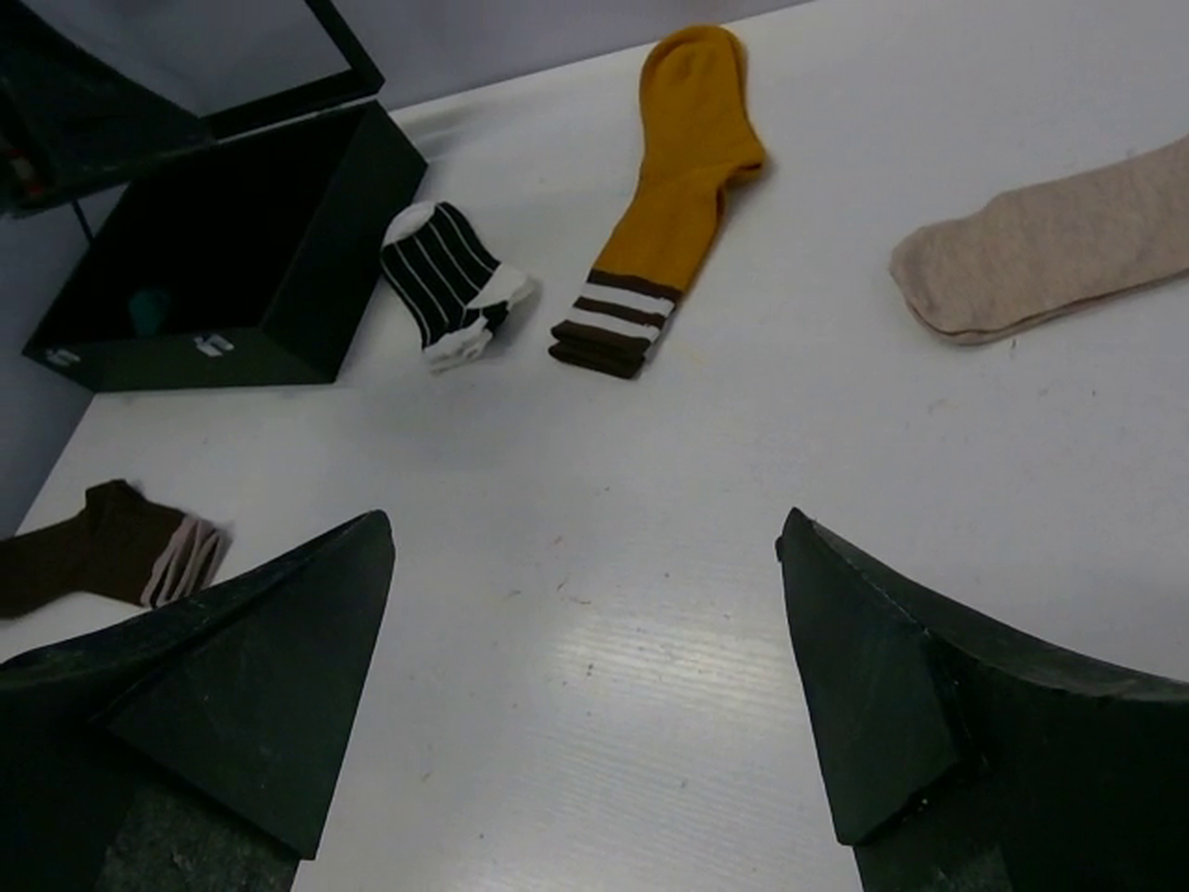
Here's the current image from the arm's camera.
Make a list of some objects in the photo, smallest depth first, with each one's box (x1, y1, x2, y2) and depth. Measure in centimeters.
- beige sock: [890, 138, 1189, 344]; 37.0 cm
- mustard yellow sock: [550, 26, 765, 379]; 52.0 cm
- black white striped sock: [381, 203, 533, 368]; 55.9 cm
- dark brown sock: [0, 481, 227, 619]; 58.9 cm

